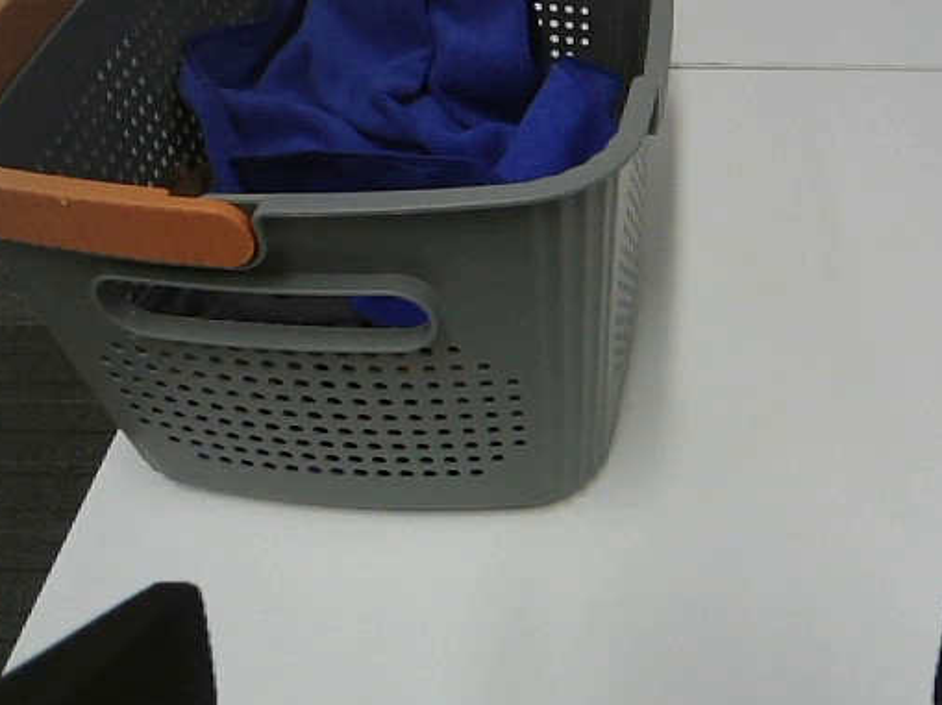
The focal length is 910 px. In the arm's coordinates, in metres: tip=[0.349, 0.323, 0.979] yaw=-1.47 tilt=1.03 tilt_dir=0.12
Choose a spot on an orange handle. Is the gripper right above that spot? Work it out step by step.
Orange handle: at (117, 217)
Going straight down, the gripper lands: below the picture
Error right in the picture ≈ -0.142 m
Error up in the picture ≈ 0.170 m
Picture right, in the arm's axes = (cos(yaw), sin(yaw)) = (cos(-1.47), sin(-1.47)) = (0.101, -0.995)
Picture up, in the arm's axes = (-sin(yaw), cos(yaw)) = (0.995, 0.101)
Move = error right × picture right + error up × picture up = -0.142 × (0.101, -0.995) + 0.170 × (0.995, 0.101) = (0.155, 0.158) m
Goal = tip + move = (0.349, 0.323) + (0.155, 0.158) = (0.504, 0.481) m
Distance to move = √(0.155² + 0.158²) = 0.221 m
Lined up (within 0.02 m)? 0.221 ≥ 0.02, so no
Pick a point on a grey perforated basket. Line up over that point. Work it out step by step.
Grey perforated basket: at (387, 396)
Going straight down, the gripper lands: below the picture
Error right in the picture ≈ -0.075 m
Error up in the picture ≈ 0.171 m
Picture right, in the arm's axes = (cos(yaw), sin(yaw)) = (cos(-1.47), sin(-1.47)) = (0.101, -0.995)
Picture up, in the arm's axes = (-sin(yaw), cos(yaw)) = (0.995, 0.101)
Move = error right × picture right + error up × picture up = -0.075 × (0.101, -0.995) + 0.171 × (0.995, 0.101) = (0.163, 0.092) m
Goal = tip + move = (0.349, 0.323) + (0.163, 0.092) = (0.512, 0.415) m
Distance to move = √(0.163² + 0.092²) = 0.187 m
Lined up before the move (within 0.02 m)? 0.187 ≥ 0.02, so no
